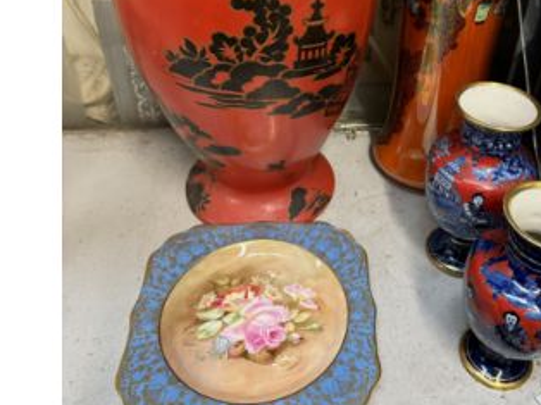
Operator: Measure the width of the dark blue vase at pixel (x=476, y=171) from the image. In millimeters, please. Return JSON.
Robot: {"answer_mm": 88}
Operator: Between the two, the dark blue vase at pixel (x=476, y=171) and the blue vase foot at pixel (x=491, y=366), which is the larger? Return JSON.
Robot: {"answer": "dark blue vase"}
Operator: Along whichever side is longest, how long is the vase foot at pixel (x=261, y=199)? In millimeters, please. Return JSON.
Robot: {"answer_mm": 137}
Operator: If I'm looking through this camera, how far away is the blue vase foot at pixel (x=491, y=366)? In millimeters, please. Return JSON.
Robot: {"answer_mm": 652}
